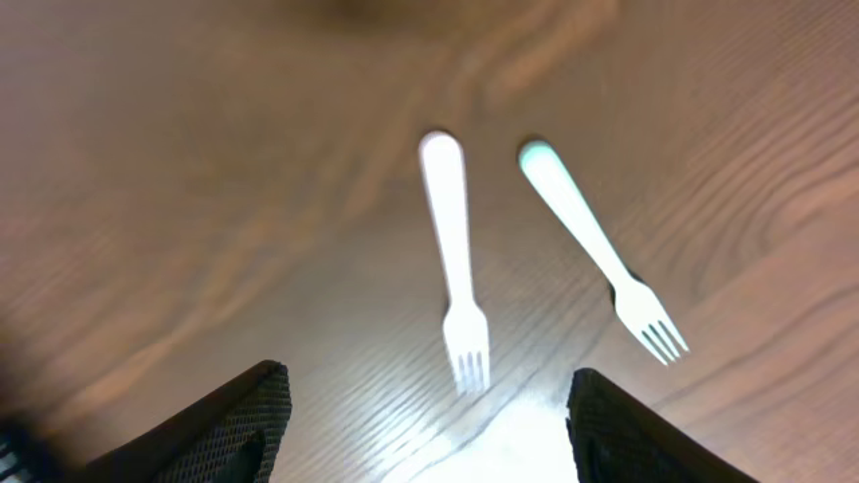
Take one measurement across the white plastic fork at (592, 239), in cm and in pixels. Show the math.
Actual size: about 17.1 cm
Endpoints: (529, 144), (673, 360)
Apparent size = sqrt((673 - 529)^2 + (360 - 144)^2) = 260 px
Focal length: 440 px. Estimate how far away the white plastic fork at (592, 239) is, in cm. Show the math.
Depth = focal length * actual size / apparent size = 440 * 17.1 / 260 = 28.9 cm
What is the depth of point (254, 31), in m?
0.259
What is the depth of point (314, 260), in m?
0.275
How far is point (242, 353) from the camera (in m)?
0.282
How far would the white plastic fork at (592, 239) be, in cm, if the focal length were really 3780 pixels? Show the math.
Depth = focal length * actual size / apparent size = 3780 * 17.1 / 260 = 248.6 cm
